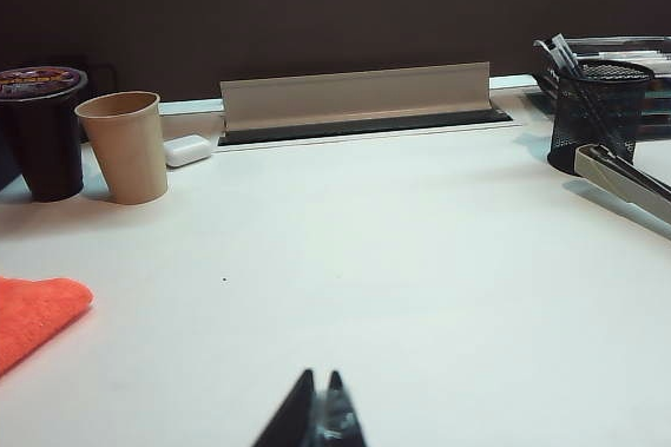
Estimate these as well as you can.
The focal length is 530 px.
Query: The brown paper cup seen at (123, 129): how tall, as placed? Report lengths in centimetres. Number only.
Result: 9.4
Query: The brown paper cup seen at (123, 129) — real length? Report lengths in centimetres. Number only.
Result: 10.6
